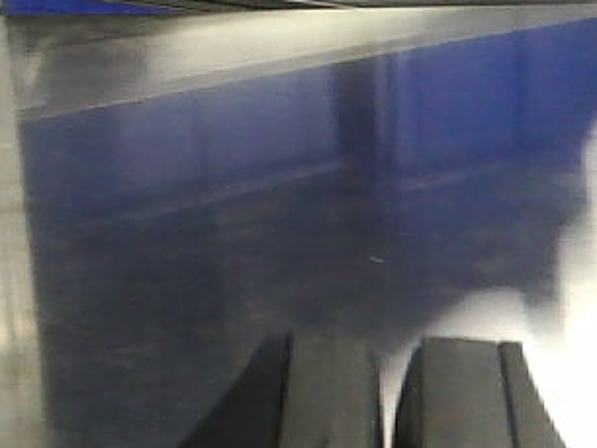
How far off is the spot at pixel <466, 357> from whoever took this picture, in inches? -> about 4.2 in
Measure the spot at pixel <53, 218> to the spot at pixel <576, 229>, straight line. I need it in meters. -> about 0.238 m
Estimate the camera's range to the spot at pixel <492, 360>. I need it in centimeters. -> about 10.5 cm
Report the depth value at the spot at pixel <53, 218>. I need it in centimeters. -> about 43.1 cm
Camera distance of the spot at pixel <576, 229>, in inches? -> about 17.7 in
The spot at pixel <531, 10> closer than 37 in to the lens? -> yep
